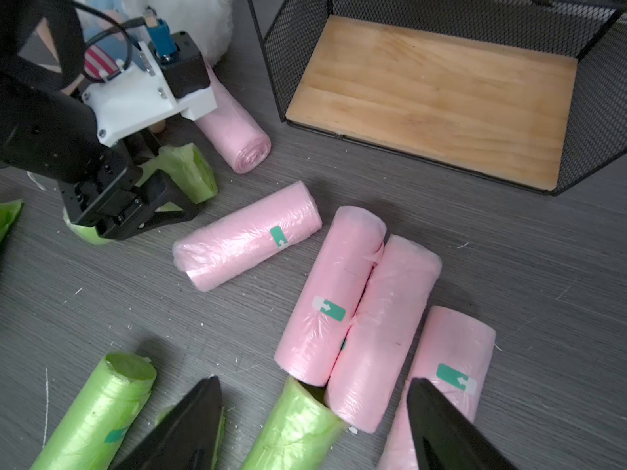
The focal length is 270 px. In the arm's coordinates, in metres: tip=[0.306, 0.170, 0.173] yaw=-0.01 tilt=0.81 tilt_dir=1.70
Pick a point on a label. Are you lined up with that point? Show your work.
Label: at (447, 373)
Going straight down, the gripper lands at: (341, 363)
Gap right in the picture ≈ 0.076 m
Gap up in the picture ≈ -0.004 m
Picture right, in the arm's axes = (cos(yaw), sin(yaw)) = (cos(-0.01), sin(-0.01)) = (1.000, -0.010)
Picture up, in the arm's axes = (-sin(yaw), cos(yaw)) = (0.010, 1.000)
Move = gap right × picture right + gap up × picture up = 0.076 × (1.000, -0.010) + (-0.004) × (0.010, 1.000) = (0.076, -0.005) m
Goal = tip + move = (0.306, 0.170) + (0.076, -0.005) = (0.382, 0.165) m
Length of the move = √(0.076² + (-0.005)²) = 0.076 m
Lined up (within 0.02 m)? 0.076 ≥ 0.02, so no
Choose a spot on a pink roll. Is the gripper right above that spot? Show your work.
Pink roll: at (318, 325)
Going straight down, the gripper lands at: (341, 363)
Gap right in the picture ≈ -0.017 m
Gap up in the picture ≈ 0.026 m
Picture right, in the arm's axes = (cos(yaw), sin(yaw)) = (cos(-0.01), sin(-0.01)) = (1.000, -0.010)
Picture up, in the arm's axes = (-sin(yaw), cos(yaw)) = (0.010, 1.000)
Move = gap right × picture right + gap up × picture up = -0.017 × (1.000, -0.010) + 0.026 × (0.010, 1.000) = (-0.017, 0.026) m
Goal = tip + move = (0.306, 0.170) + (-0.017, 0.026) = (0.289, 0.196) m
Length of the move = √((-0.017)² + 0.026²) = 0.031 m
Lined up (within 0.02 m)? 0.031 ≥ 0.02, so no
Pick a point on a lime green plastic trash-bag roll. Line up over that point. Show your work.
Lime green plastic trash-bag roll: at (80, 449)
Going straight down, the gripper lands at: (341, 363)
Gap right in the picture ≈ -0.214 m
Gap up in the picture ≈ -0.066 m
Picture right, in the arm's axes = (cos(yaw), sin(yaw)) = (cos(-0.01), sin(-0.01)) = (1.000, -0.010)
Picture up, in the arm's axes = (-sin(yaw), cos(yaw)) = (0.010, 1.000)
Move = gap right × picture right + gap up × picture up = -0.214 × (1.000, -0.010) + (-0.066) × (0.010, 1.000) = (-0.215, -0.064) m
Goal = tip + move = (0.306, 0.170) + (-0.215, -0.064) = (0.091, 0.106) m
Length of the move = √((-0.215)² + (-0.064)²) = 0.224 m
Lined up before the move (within 0.02 m)? 0.224 ≥ 0.02, so no
